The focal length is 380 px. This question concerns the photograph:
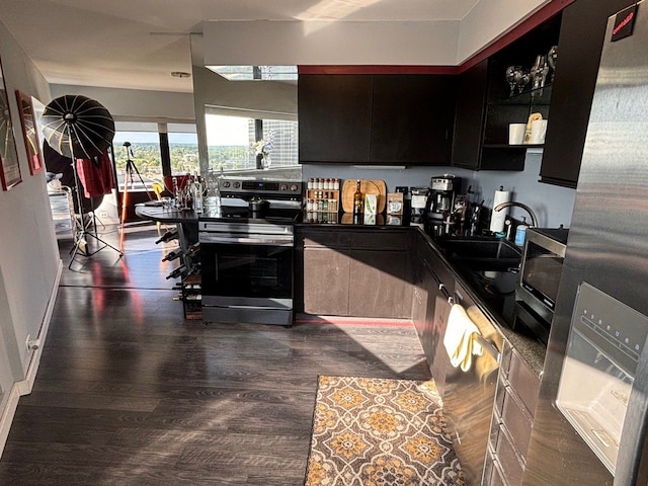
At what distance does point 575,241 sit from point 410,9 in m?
2.55

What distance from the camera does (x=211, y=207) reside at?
3.51m

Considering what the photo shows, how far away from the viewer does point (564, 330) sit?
2.68 ft

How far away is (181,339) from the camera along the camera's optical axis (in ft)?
9.92

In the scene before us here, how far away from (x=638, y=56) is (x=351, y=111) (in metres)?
2.58

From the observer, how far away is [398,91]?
120 inches

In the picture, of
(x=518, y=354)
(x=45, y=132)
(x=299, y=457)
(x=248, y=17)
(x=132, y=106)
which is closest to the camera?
(x=518, y=354)

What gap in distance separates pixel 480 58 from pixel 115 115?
5.92m

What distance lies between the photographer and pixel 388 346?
293 centimetres

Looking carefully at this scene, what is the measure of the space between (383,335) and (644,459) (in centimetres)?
255

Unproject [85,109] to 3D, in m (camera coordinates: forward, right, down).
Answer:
(4.15, -2.59, -1.45)

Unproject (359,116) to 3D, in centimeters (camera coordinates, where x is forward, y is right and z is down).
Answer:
(309, 29, -102)

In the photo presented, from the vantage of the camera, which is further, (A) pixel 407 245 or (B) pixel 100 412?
(A) pixel 407 245

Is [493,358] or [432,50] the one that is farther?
[432,50]

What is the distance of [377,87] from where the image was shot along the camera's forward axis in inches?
120

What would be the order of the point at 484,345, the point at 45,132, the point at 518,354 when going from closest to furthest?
the point at 518,354 → the point at 484,345 → the point at 45,132

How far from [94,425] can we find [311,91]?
2696 millimetres

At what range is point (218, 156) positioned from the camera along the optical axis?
345 centimetres

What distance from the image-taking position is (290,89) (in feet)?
10.6

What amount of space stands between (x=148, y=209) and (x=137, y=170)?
12.6 feet

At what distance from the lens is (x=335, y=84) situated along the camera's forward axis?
3.05 metres

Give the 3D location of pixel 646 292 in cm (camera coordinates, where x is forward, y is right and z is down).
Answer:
(59, 50, 8)

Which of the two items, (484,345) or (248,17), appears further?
(248,17)
